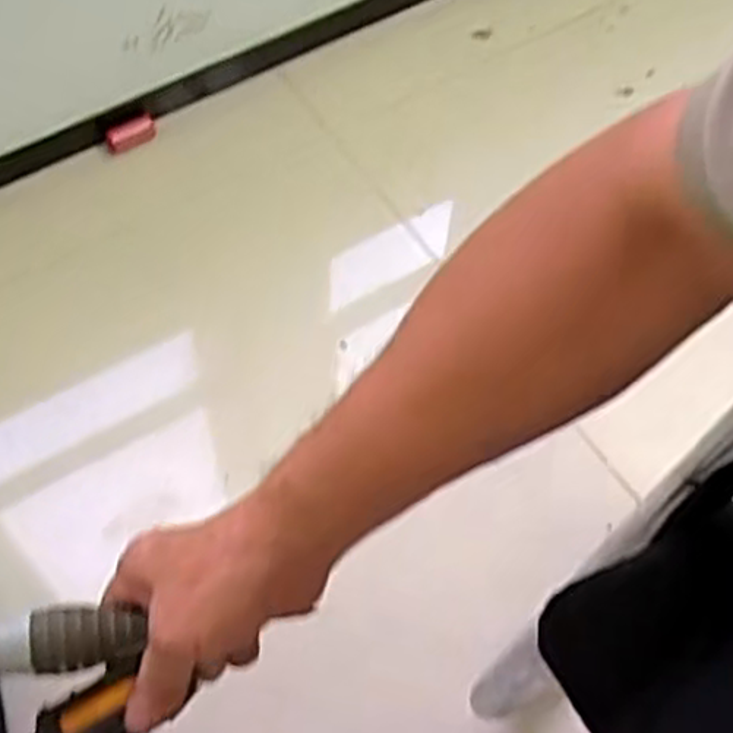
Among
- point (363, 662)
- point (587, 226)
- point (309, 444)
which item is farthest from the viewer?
point (363, 662)

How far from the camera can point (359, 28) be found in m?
1.261

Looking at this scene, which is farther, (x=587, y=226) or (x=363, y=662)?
(x=363, y=662)

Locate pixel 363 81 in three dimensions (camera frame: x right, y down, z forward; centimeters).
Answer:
(-0.4, -37.3, 126.0)

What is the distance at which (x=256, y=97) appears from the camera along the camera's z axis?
4.020 ft

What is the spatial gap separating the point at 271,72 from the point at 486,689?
78.5 centimetres

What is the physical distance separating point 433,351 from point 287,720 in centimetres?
62.2

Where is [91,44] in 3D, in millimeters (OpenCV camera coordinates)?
(-320, -377, 1085)

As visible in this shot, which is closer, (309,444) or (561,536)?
(309,444)

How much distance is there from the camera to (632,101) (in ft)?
4.065

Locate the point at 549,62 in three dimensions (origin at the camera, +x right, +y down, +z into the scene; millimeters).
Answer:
(243, -412, 1333)

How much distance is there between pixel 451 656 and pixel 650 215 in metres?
0.680

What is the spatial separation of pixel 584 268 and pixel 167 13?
0.874m

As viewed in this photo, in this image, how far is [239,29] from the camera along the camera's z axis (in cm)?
122.9

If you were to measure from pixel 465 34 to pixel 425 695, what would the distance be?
31.94 inches

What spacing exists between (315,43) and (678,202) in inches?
38.03

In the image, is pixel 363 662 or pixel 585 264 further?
pixel 363 662

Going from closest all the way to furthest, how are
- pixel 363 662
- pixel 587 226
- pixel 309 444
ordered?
pixel 587 226, pixel 309 444, pixel 363 662

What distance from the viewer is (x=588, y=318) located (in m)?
0.407

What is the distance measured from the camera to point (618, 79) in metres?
1.340

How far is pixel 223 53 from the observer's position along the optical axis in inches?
46.88

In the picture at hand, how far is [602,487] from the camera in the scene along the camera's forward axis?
987 mm

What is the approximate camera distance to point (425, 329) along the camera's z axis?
434mm
